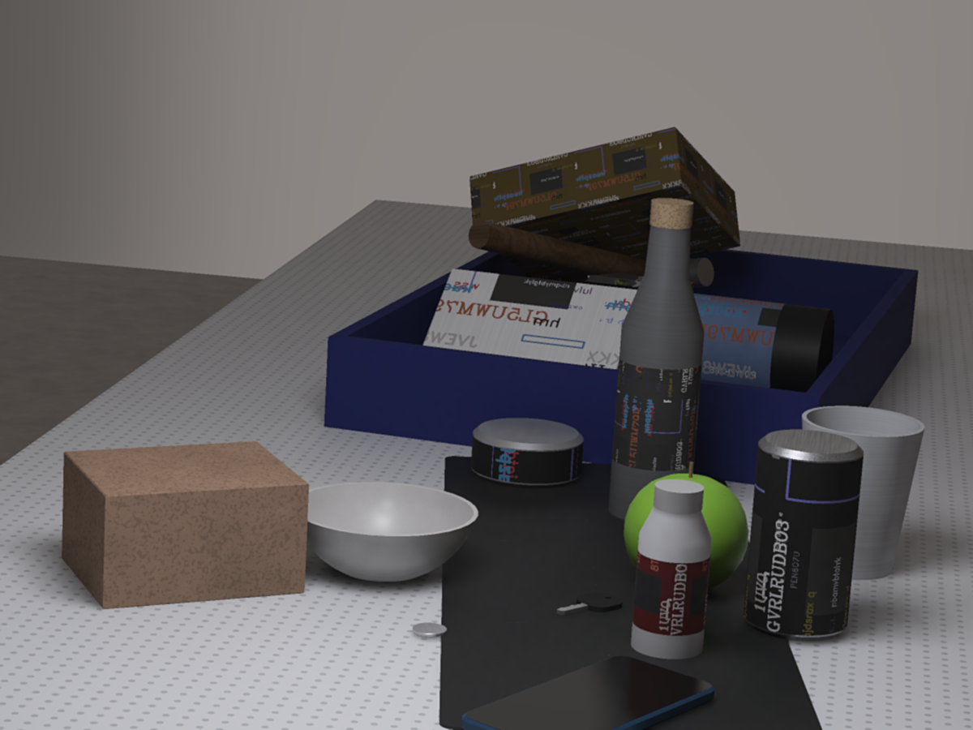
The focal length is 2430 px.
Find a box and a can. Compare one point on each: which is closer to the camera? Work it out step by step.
Box: pixel (608, 198), depth ≈ 217.8 cm
Can: pixel (527, 453), depth ≈ 182.1 cm
Compare the depths: 182.1 < 217.8
Closer to the camera: can
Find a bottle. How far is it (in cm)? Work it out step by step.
Position in the image: (658, 363)
Opposite edges: (620, 356), (701, 363)
Apparent span = sqrt((701 - 620)^2 + (363 - 356)^2) = 81 px
Real span ≈ 5.9 cm
Depth = focal length * real span / apparent span = 2430 * 5.9 / 81 = 177.0 cm
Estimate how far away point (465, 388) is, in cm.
193.9
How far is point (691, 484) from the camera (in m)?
1.484
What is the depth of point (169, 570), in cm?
152.6
